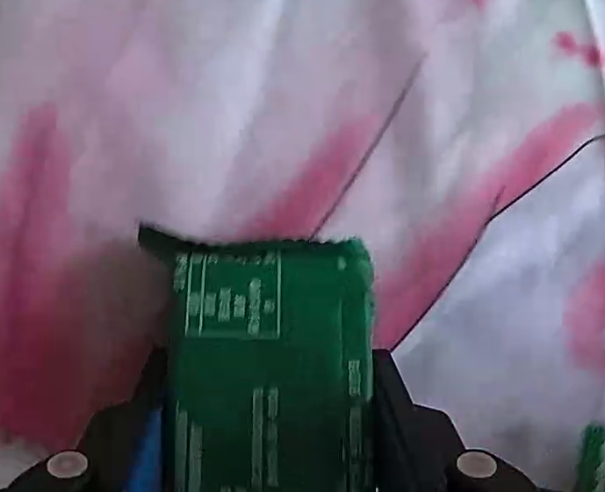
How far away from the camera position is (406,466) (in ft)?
0.272

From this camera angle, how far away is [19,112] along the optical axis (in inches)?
4.80

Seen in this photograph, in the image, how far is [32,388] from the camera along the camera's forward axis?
11.0 centimetres

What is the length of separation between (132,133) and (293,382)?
72 mm

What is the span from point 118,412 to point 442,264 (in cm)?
8.4

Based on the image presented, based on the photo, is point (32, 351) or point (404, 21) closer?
point (32, 351)

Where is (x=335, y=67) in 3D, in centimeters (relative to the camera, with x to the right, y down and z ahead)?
(0.9, -4.8, 14.1)

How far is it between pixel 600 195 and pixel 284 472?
0.391ft

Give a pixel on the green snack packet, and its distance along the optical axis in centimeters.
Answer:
[272,415], 9.9 centimeters

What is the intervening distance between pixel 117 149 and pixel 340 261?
0.200ft

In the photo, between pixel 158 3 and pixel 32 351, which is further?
pixel 158 3

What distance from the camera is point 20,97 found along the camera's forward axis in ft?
0.403

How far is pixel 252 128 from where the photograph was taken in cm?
13.3

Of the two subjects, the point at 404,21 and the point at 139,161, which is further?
the point at 404,21

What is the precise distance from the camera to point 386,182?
135mm

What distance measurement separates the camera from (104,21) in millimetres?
133

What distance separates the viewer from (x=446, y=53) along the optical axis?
0.147m

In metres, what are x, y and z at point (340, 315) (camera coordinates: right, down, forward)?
(0.008, 0.014, 0.106)
